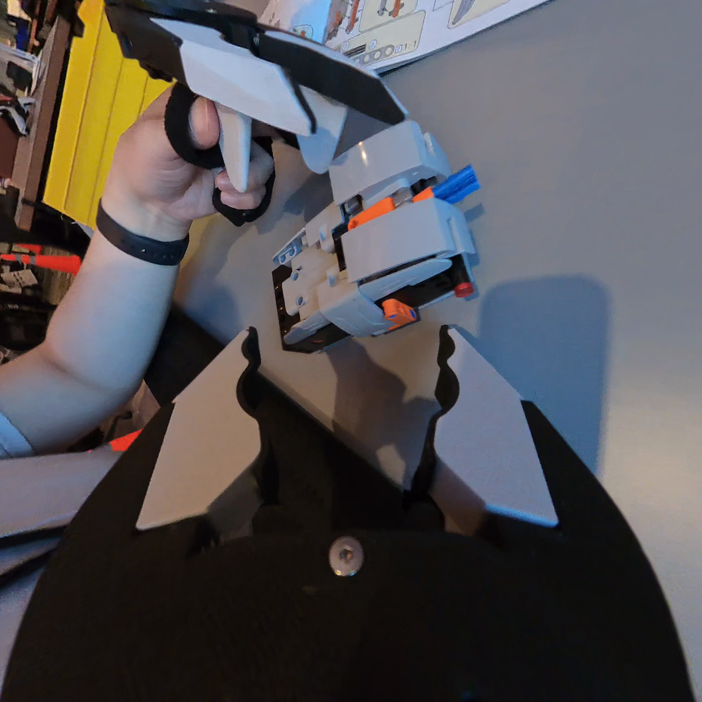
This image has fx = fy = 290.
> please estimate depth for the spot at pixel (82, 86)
456mm.
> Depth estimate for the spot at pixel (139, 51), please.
131mm.
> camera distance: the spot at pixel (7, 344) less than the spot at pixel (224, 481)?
No.
